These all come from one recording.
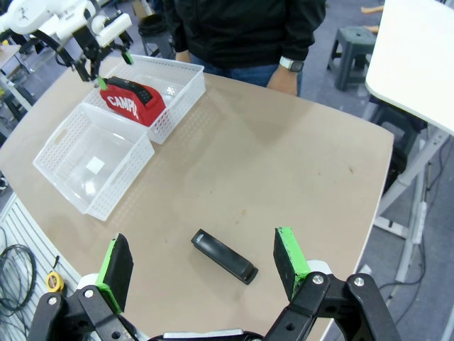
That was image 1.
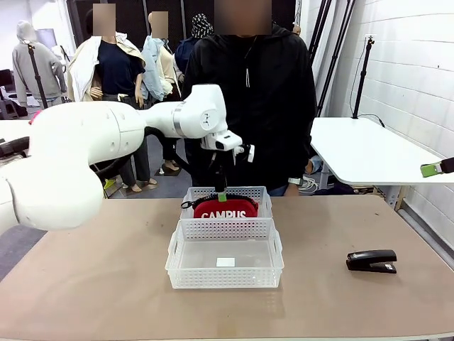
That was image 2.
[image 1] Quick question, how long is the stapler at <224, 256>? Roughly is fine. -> 12 cm
